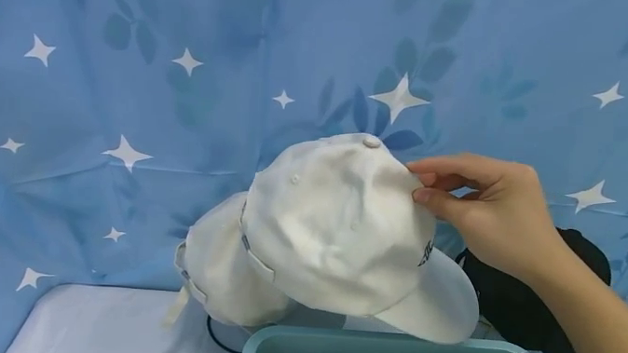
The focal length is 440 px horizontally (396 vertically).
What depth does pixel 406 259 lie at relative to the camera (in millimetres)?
374

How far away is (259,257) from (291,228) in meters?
0.04

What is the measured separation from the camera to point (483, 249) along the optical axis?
326 millimetres

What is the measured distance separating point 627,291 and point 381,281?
0.59 m

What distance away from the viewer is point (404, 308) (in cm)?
37.1

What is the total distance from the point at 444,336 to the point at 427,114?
270mm

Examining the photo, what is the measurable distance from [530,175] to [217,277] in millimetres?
331

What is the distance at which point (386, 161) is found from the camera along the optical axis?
35.5 cm

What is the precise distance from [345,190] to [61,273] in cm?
54.8

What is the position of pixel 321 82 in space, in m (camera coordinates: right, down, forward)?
(0.008, -0.110, 0.495)

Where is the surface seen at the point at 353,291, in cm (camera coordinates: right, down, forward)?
(3.1, 10.2, 33.8)

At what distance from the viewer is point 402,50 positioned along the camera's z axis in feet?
1.52

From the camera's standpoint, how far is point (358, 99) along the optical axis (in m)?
0.50

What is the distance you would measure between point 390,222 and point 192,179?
0.35 m

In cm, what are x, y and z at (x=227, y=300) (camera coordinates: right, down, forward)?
(-9.7, 15.4, 47.5)

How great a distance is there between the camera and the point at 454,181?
381mm

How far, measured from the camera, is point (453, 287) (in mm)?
431

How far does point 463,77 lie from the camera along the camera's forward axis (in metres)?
0.48
